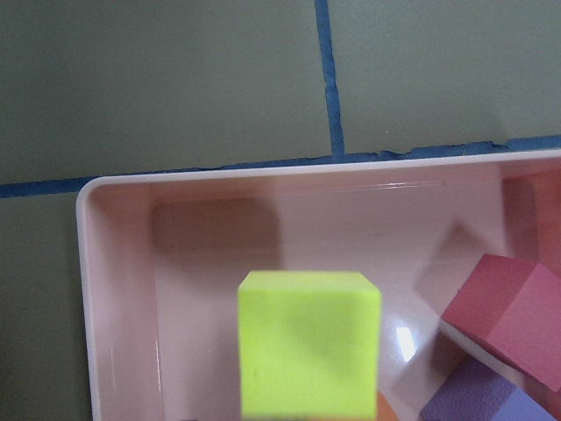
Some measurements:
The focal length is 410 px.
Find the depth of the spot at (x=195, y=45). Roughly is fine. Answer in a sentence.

The camera is 31cm from the spot at (x=195, y=45).

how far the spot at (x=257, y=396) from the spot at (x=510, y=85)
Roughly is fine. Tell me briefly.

roughly 31cm

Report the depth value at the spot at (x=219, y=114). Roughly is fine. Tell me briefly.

Roughly 31cm.

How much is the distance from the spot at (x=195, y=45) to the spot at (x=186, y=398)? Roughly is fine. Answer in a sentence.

My estimate is 27cm.

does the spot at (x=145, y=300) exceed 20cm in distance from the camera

Yes

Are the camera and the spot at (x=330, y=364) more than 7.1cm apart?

Yes

